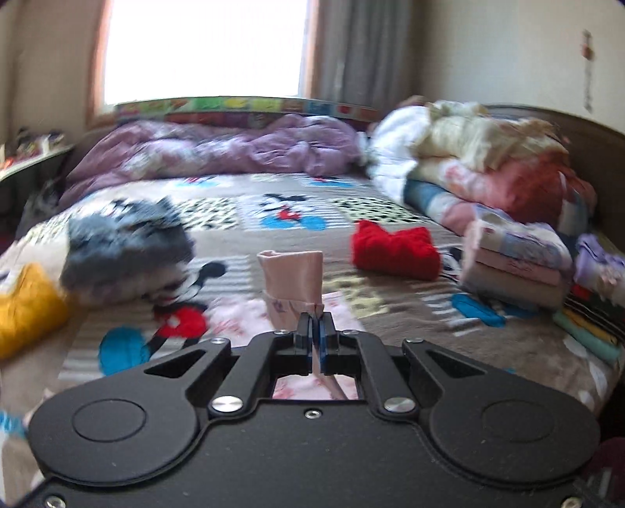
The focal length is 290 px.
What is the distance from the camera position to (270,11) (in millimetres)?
1400

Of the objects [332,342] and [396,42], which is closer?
[332,342]

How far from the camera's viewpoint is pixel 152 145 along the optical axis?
124.8 cm

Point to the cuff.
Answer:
(291,270)

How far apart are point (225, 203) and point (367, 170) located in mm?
803

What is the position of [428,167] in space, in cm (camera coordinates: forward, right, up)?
(97.3, 41.5, 30.4)

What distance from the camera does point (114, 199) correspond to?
92.5 centimetres

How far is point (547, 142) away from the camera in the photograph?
0.686m

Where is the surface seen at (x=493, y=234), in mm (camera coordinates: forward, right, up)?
(486, 346, 32)

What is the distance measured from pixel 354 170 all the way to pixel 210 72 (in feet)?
3.570

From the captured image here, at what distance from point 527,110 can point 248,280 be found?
141.6 centimetres

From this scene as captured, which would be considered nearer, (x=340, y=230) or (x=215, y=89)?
(x=340, y=230)

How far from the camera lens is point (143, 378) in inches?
2.48

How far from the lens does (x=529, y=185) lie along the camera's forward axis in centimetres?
66.4

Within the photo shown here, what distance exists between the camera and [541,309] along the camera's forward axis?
477 mm

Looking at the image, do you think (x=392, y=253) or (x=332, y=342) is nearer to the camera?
(x=332, y=342)

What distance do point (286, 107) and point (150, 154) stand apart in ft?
2.799

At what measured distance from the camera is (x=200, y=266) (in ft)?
1.812
